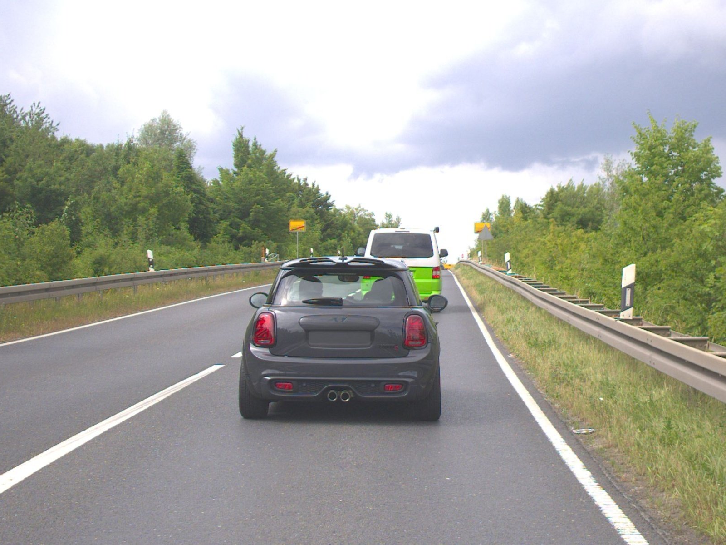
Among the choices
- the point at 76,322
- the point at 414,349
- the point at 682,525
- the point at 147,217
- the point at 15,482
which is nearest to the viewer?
the point at 682,525

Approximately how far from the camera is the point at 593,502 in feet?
30.8

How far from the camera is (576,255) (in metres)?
53.2

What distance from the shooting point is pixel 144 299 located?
36034 mm

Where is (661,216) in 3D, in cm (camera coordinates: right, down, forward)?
(577, -107, 3005)

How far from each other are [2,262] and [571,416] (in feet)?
62.0

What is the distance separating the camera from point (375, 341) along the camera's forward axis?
12.7 meters

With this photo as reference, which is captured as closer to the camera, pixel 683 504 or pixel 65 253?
pixel 683 504

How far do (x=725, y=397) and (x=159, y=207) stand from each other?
5237 cm

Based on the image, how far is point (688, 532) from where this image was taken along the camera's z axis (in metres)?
8.60

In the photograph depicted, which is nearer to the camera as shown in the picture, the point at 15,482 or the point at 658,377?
the point at 15,482

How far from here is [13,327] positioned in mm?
24960

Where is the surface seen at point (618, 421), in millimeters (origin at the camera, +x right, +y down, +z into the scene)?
(2105, 1216, 12798)

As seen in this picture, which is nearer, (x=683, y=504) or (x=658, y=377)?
(x=683, y=504)

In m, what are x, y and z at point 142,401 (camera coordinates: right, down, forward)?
(-2.11, 1.23, 14.94)

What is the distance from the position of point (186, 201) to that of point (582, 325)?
1700 inches

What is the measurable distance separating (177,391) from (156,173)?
152 ft

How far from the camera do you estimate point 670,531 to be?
28.6 feet

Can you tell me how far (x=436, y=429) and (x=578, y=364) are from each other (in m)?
4.99

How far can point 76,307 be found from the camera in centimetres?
3091

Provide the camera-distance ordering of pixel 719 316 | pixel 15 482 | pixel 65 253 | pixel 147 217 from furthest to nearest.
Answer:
pixel 147 217
pixel 65 253
pixel 719 316
pixel 15 482

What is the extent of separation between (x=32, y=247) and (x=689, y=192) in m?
15.4

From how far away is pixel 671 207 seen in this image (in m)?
30.6
